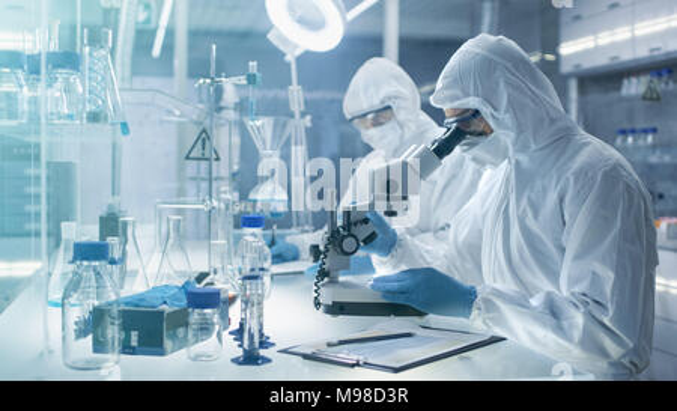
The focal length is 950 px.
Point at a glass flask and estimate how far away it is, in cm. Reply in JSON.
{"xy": [91, 310], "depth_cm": 152.0}
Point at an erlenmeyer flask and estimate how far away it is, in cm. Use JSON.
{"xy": [59, 283], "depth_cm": 177.7}
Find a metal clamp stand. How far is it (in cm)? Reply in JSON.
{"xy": [211, 131], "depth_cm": 198.8}
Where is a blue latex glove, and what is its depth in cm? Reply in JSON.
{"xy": [428, 291], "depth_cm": 158.7}
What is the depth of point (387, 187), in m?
1.65
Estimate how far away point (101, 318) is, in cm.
144.6
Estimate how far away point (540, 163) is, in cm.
166.7
